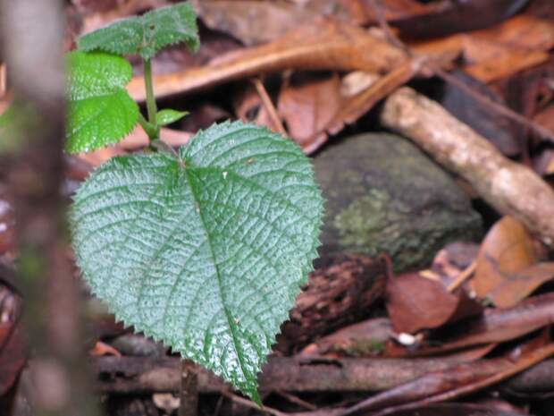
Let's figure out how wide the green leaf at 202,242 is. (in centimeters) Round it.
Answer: 12 centimeters
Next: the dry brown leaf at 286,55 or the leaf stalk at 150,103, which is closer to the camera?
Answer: the leaf stalk
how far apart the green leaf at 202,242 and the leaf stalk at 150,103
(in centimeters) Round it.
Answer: 9 centimeters
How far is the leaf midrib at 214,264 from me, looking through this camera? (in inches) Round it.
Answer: 24 inches
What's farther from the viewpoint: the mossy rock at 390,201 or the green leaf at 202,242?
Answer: the mossy rock
